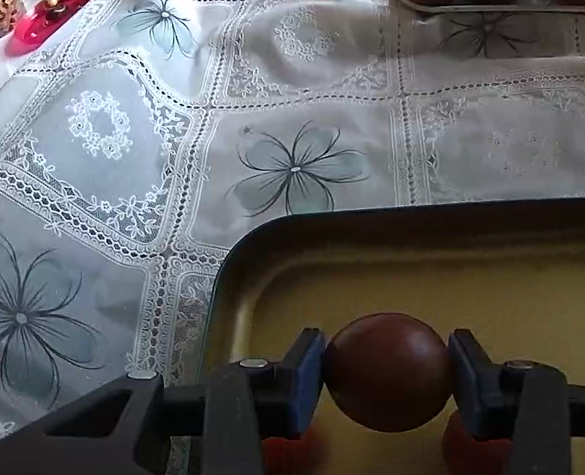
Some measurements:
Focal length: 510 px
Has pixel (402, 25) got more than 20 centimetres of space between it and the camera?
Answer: yes
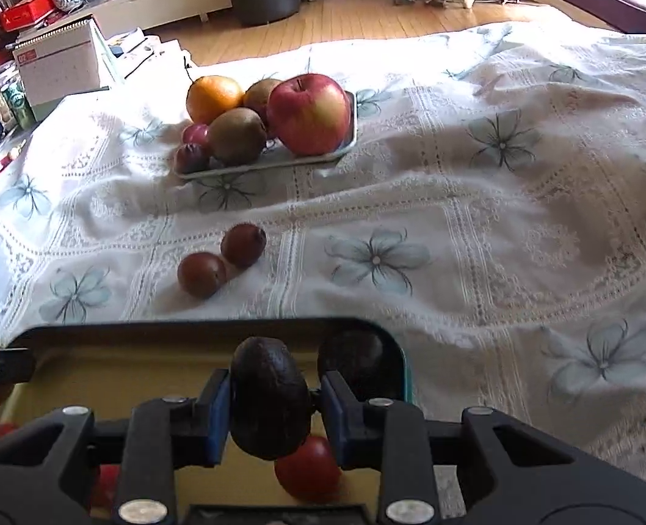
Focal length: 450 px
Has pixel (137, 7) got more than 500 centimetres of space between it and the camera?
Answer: no
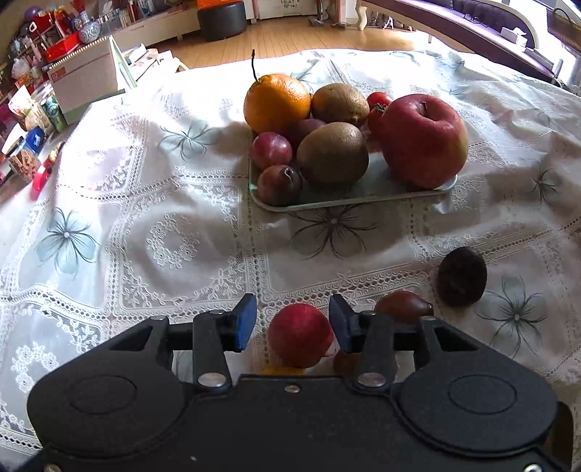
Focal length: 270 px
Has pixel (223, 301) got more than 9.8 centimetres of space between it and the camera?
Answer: yes
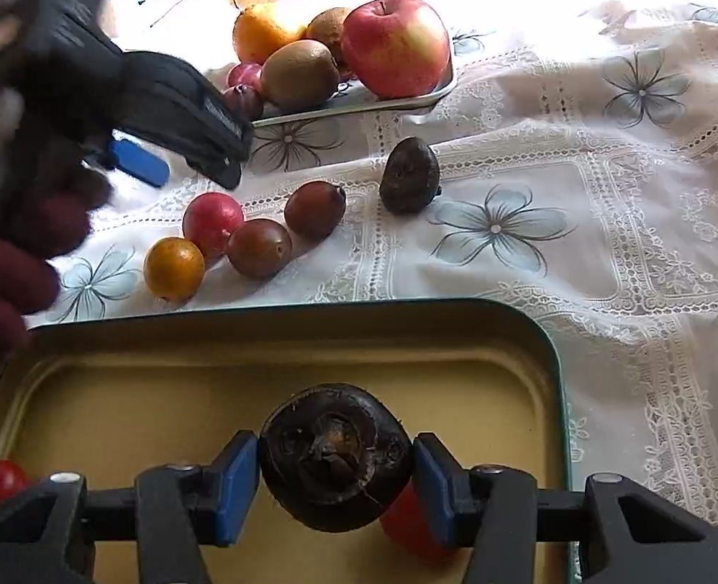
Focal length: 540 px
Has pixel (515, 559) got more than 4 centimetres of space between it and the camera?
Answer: yes
